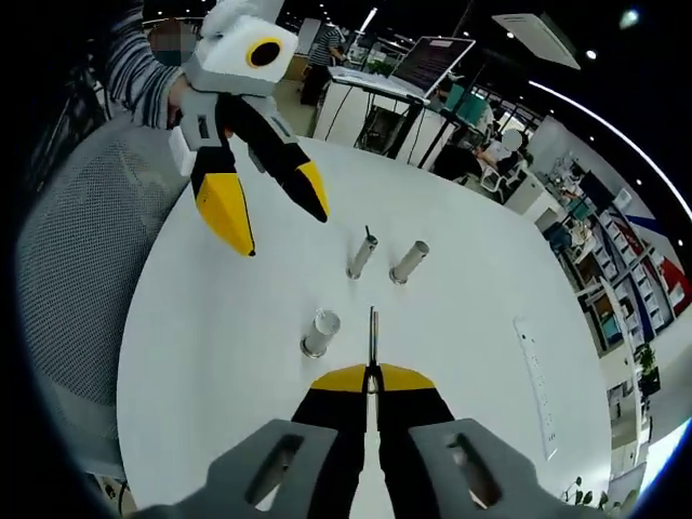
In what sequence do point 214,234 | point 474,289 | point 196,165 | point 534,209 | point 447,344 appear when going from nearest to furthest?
point 196,165
point 214,234
point 447,344
point 474,289
point 534,209

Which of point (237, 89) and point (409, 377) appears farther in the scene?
point (237, 89)

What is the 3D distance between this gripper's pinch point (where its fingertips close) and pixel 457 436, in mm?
83

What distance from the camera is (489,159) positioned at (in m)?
1.951

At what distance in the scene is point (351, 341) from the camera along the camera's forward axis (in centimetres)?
22.9

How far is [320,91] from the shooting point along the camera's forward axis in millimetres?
2679

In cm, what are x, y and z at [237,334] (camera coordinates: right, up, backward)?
(-11.7, -6.7, -18.7)

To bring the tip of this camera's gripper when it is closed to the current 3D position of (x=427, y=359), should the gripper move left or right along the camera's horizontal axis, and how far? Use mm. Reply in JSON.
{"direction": "right", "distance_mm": 75}

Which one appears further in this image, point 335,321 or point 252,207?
point 252,207

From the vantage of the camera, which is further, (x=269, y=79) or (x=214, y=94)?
(x=269, y=79)

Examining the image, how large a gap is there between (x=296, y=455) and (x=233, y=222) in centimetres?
10.3

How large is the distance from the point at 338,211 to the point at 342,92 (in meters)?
1.836

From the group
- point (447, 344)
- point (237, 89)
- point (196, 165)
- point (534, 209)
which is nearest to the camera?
point (196, 165)

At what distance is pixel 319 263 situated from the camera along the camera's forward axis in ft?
0.898

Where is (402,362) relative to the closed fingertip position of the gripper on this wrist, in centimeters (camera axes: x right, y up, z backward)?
(4.2, -4.6, -10.6)

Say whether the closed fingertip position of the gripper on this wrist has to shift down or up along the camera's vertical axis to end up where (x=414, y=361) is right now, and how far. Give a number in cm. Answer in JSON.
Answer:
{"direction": "down", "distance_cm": 4.8}

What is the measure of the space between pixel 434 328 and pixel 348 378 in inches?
8.24

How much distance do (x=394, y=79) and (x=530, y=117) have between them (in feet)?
19.295

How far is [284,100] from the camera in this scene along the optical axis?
272.0cm

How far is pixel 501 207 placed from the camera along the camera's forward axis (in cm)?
69.8

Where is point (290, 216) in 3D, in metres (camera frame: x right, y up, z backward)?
(-0.097, 0.066, -0.302)

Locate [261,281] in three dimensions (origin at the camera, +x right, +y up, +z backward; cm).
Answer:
(-10.7, -1.9, -23.0)

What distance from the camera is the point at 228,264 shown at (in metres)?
0.226

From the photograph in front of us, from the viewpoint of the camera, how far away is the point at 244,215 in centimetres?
10.6

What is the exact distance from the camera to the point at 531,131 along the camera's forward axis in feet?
12.282

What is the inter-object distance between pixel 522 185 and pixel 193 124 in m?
3.742

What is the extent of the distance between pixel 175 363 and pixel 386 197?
1.361 feet
